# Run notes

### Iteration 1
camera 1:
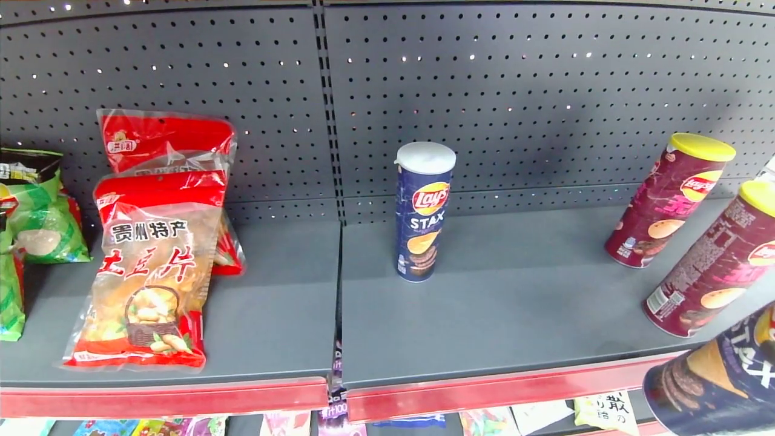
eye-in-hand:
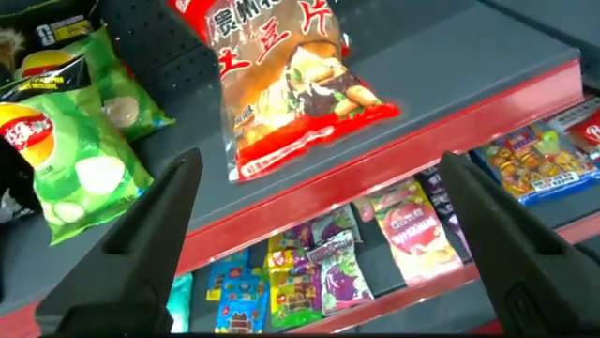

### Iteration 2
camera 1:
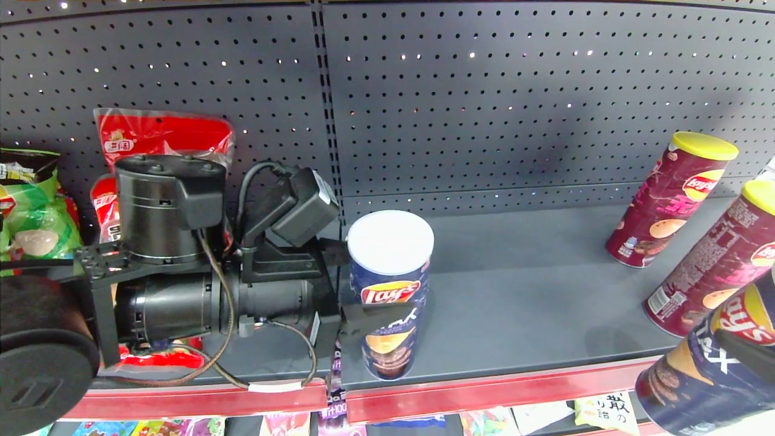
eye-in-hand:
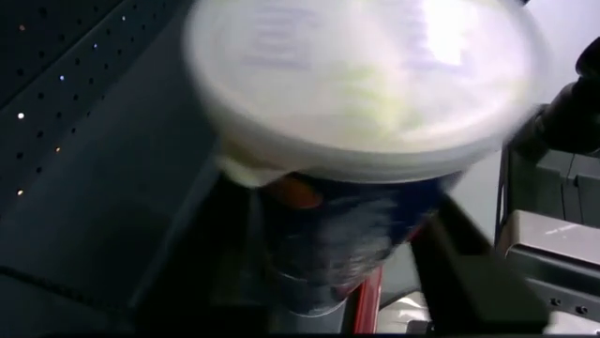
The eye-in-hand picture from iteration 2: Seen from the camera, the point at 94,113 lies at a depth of 321 mm.
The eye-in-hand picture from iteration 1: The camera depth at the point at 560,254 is 80 mm.
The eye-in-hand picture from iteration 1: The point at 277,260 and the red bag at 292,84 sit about 483 mm from each other.
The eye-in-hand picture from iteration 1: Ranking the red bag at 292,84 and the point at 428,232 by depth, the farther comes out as the point at 428,232.
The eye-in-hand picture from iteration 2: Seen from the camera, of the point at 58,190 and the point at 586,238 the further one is the point at 586,238.
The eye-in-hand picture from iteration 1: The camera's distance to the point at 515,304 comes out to 84 mm.
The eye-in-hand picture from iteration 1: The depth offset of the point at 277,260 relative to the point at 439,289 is 98 mm.
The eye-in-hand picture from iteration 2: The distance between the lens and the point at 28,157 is 275 mm.
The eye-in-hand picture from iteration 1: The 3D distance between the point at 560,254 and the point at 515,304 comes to 18 mm.
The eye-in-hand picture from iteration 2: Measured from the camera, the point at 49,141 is 291 mm away.
